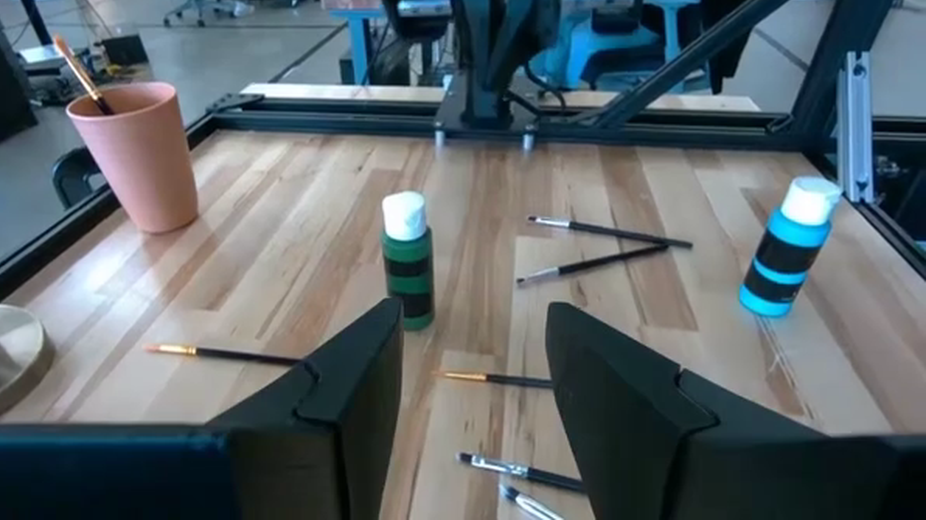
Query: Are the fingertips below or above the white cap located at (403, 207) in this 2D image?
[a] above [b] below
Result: [b]
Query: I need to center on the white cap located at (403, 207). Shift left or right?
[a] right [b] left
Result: [b]
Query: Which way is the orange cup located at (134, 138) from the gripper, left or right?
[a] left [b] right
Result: [a]
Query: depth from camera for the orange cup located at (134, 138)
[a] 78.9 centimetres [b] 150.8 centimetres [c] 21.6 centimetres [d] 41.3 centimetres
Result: [d]
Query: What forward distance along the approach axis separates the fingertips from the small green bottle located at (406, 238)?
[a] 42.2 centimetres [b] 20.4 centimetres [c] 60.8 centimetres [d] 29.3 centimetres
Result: [b]
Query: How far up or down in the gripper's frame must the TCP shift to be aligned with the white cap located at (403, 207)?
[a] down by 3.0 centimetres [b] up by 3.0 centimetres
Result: [a]
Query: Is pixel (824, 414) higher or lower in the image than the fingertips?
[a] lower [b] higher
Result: [a]
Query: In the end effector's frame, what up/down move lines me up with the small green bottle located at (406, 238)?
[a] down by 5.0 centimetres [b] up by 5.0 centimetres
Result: [a]
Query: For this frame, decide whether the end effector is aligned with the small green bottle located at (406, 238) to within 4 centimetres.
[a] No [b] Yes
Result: [a]
